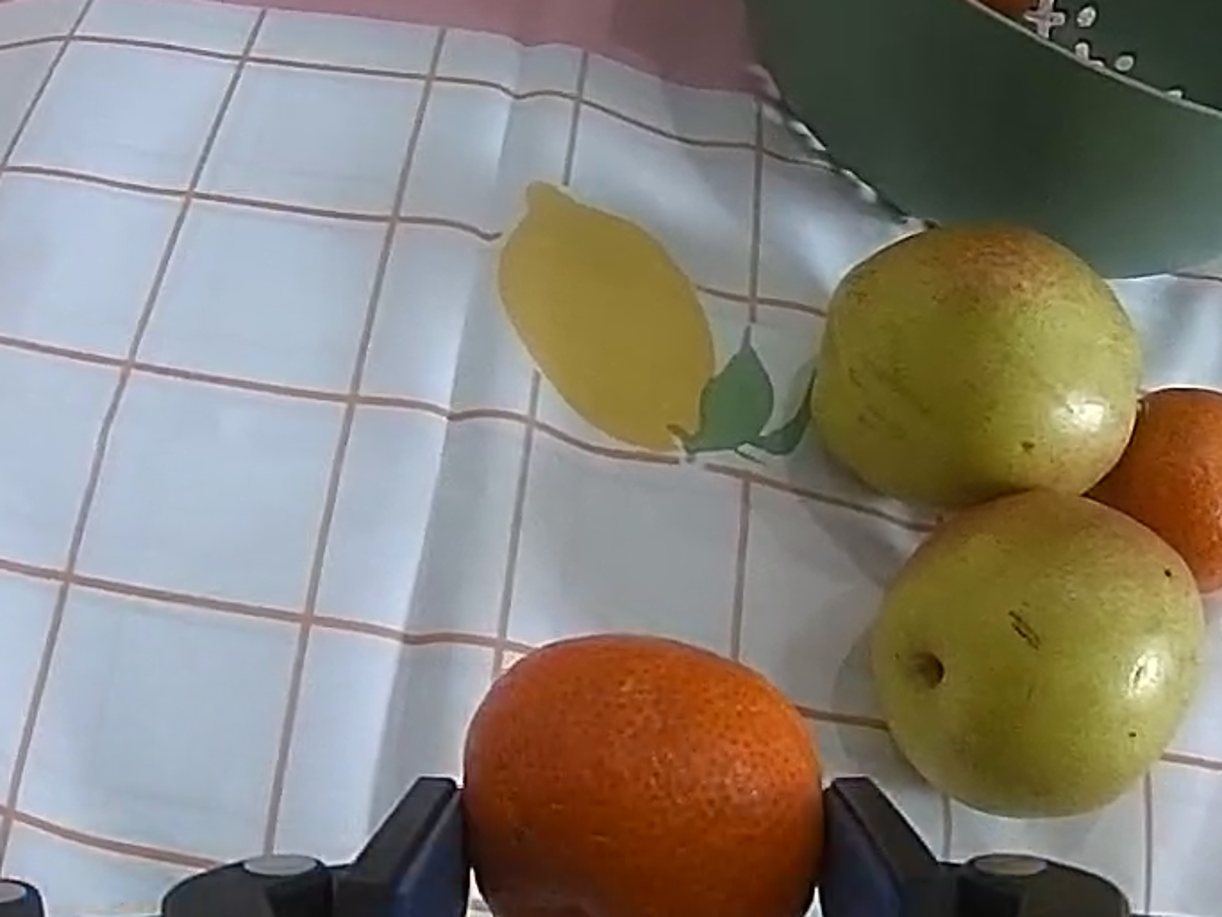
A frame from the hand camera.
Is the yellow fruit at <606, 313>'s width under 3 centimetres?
no
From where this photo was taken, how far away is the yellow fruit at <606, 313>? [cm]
The distance between the lens and the yellow fruit at <606, 313> is 30 centimetres.
